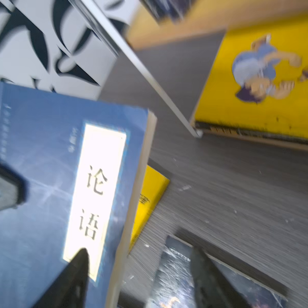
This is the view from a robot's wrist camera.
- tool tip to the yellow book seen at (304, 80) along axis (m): 0.15
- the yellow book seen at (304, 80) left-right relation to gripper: right
